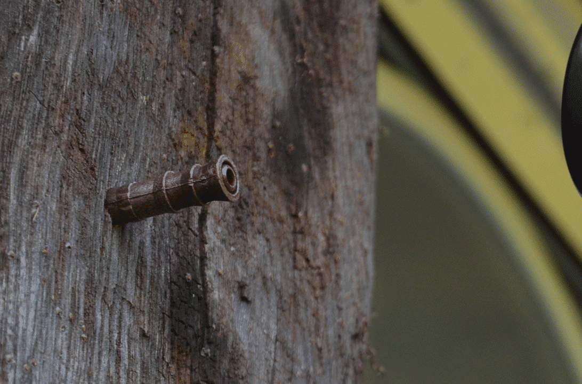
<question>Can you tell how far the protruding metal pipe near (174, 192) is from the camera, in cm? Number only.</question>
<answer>42.6</answer>
